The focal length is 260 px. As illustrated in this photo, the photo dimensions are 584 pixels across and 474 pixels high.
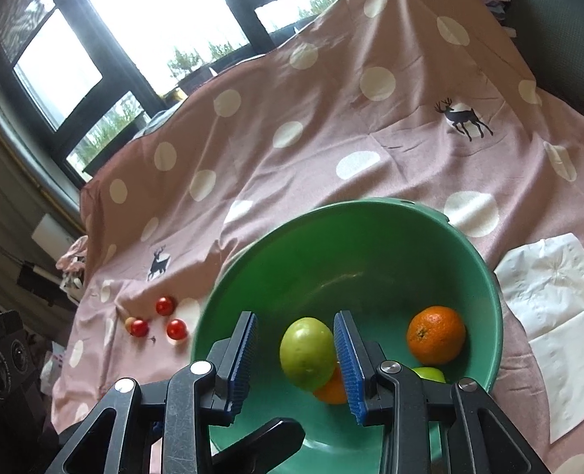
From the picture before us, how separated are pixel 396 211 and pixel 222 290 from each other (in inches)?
5.94

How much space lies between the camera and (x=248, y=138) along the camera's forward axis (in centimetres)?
50.5

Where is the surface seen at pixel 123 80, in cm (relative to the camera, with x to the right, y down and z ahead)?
(-77.8, -73.3, 87.3)

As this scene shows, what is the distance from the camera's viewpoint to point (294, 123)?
0.48 m

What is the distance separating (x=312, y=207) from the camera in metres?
0.32

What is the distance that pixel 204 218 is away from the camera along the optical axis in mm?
467

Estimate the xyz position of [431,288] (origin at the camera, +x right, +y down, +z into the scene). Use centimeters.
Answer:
(10.9, 3.9, 18.3)

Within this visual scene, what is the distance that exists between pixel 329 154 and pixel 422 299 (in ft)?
0.97

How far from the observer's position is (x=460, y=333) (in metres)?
0.14

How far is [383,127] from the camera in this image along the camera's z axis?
1.300ft

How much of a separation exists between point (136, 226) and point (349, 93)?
602mm

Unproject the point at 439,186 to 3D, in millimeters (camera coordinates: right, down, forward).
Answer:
(169, -60, 266)

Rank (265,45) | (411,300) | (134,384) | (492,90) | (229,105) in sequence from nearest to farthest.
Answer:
(134,384) → (411,300) → (492,90) → (229,105) → (265,45)

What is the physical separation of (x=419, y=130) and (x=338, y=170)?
0.15 metres

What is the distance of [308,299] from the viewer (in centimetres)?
24.6

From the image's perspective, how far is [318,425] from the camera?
16.5 centimetres

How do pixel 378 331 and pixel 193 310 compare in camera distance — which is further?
pixel 193 310

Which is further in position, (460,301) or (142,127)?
(142,127)

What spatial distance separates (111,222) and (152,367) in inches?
20.78

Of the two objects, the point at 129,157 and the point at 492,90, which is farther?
the point at 129,157

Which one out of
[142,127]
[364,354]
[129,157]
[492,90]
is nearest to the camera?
[364,354]

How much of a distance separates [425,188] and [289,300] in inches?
7.79

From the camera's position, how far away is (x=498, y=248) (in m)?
0.18
